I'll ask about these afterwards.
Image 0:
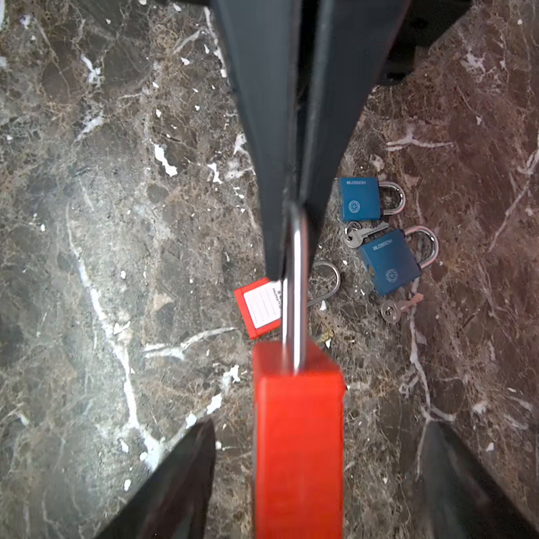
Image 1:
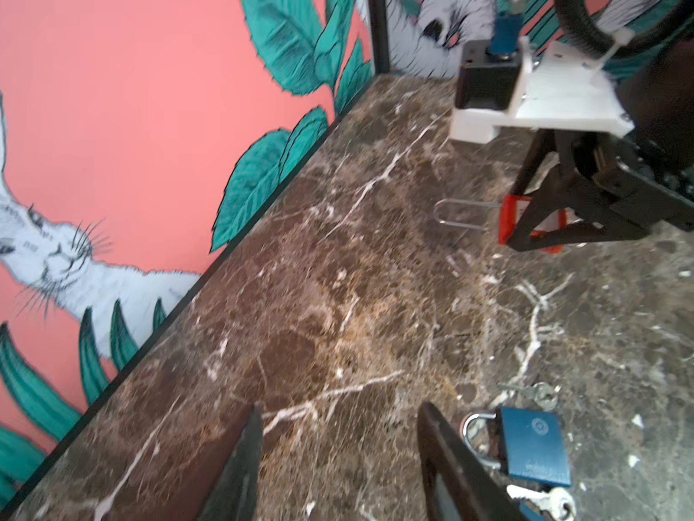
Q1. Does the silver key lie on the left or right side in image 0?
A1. right

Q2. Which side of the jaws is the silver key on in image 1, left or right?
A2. right

